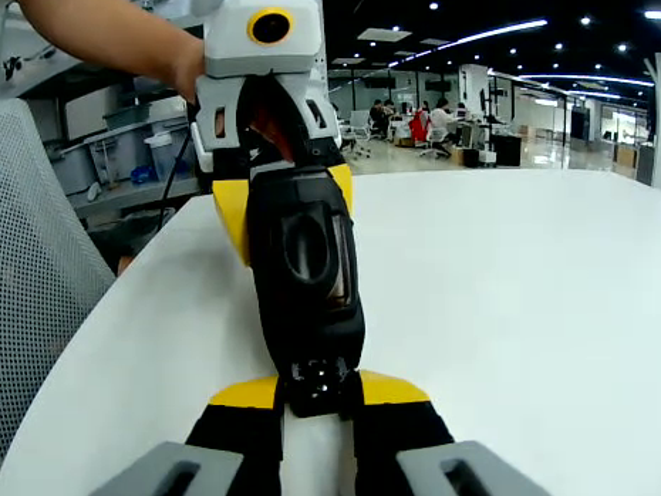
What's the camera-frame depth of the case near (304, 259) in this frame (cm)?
About 11.3cm
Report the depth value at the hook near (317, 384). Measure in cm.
About 11.1cm
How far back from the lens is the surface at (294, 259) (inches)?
About 4.4in
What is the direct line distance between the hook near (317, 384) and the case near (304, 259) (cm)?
About 5.0cm
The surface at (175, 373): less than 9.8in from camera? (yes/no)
Yes
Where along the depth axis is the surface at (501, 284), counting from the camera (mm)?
About 184mm
